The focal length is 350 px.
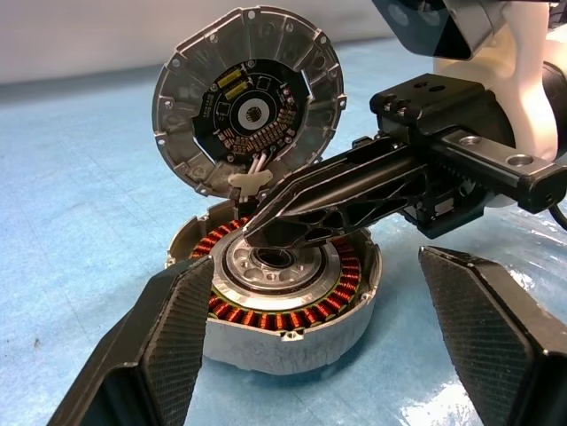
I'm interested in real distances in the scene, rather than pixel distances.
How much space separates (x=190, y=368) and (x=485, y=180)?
0.326 feet

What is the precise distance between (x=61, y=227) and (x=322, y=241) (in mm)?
170

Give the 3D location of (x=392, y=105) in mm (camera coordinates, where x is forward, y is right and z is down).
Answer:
(140, 43, -46)

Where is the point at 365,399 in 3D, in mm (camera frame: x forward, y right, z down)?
(133, 31, 68)

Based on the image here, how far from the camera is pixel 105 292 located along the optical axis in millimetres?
172

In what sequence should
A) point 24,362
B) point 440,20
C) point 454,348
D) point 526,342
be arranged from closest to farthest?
point 526,342 → point 454,348 → point 440,20 → point 24,362

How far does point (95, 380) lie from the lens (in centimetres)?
5.8

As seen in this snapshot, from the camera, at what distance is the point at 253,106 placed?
0.154m

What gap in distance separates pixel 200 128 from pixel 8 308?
0.408 feet

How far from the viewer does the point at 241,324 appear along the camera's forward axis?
0.125 meters

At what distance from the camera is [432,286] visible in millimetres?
100

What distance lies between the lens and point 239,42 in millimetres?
132

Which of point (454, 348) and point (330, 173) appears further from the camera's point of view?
point (330, 173)

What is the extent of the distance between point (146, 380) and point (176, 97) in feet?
0.351

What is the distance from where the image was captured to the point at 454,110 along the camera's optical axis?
12.4 centimetres

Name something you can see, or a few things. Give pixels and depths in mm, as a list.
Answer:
- housing (283, 293): 136 mm

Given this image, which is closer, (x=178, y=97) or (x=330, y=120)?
(x=178, y=97)

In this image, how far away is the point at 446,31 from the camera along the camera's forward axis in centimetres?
11.8
